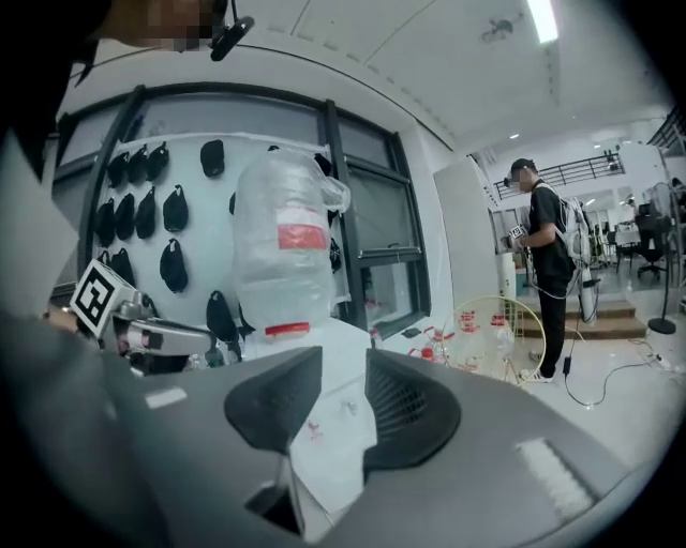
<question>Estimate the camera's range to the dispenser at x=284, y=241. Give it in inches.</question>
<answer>Approximately 13.4 inches.</answer>
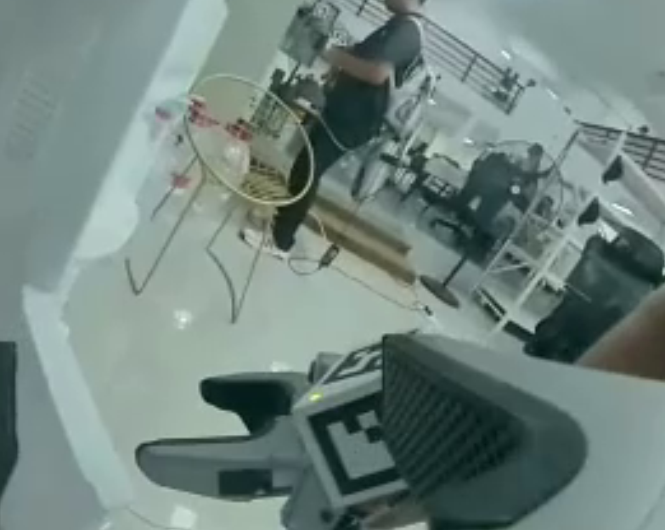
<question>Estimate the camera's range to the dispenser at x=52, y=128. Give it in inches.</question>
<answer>Approximately 13.1 inches.</answer>
